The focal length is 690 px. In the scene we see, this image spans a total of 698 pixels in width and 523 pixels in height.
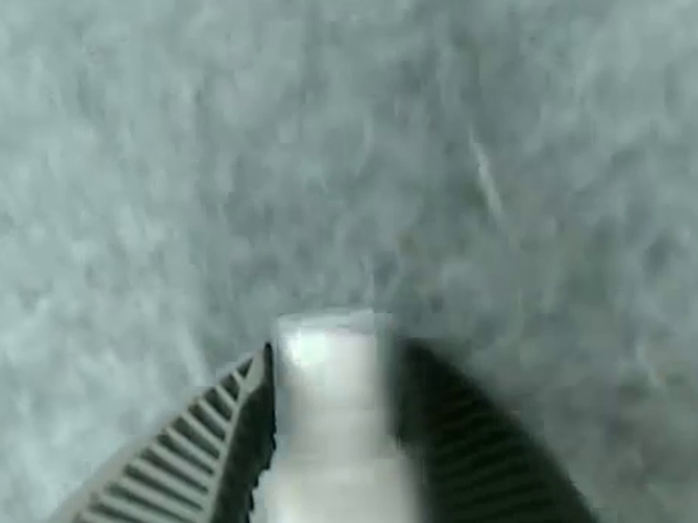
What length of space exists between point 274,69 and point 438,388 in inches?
2.72

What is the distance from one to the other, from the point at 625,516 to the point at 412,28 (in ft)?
0.34

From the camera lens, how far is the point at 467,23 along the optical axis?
131 millimetres

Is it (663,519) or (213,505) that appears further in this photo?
(663,519)

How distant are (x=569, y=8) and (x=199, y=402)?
9.6 centimetres

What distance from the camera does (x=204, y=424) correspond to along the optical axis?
0.11 m

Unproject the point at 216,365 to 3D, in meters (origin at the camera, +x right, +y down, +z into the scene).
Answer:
(-0.028, 0.022, 0.142)

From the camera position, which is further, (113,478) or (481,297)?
(481,297)

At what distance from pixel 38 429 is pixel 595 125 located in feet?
0.43

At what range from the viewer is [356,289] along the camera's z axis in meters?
0.14

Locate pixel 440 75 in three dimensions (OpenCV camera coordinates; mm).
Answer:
(17, -35, 132)

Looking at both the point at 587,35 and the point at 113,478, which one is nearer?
the point at 113,478

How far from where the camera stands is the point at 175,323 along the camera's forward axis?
0.468 ft

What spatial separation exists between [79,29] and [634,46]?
10.7 centimetres

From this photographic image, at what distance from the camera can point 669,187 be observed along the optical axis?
5.07 inches

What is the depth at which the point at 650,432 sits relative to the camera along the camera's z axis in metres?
0.13

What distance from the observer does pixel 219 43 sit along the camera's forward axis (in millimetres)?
137

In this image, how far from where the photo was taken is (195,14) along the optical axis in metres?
0.14

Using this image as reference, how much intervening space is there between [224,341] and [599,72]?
0.294ft

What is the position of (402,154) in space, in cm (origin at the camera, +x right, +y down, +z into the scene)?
(1.0, -2.1, 13.4)

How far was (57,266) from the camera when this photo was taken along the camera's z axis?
145mm
